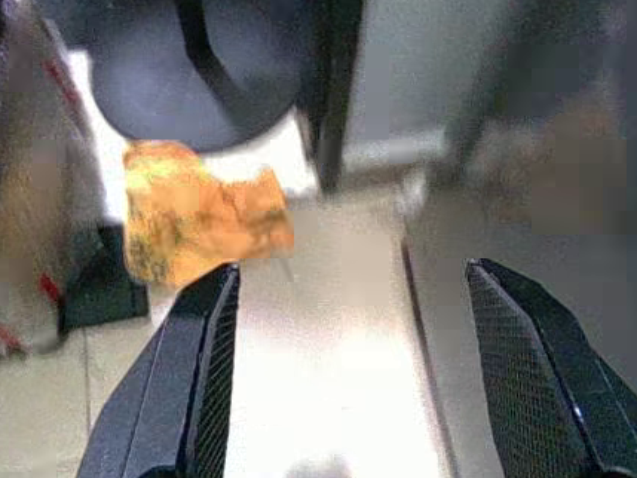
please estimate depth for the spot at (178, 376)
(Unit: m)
0.08 m
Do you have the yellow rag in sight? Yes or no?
Yes
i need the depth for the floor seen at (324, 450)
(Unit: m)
0.71 m
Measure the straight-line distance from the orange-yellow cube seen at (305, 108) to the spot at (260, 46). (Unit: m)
Not in the image
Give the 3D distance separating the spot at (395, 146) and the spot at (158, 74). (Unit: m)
0.38 m
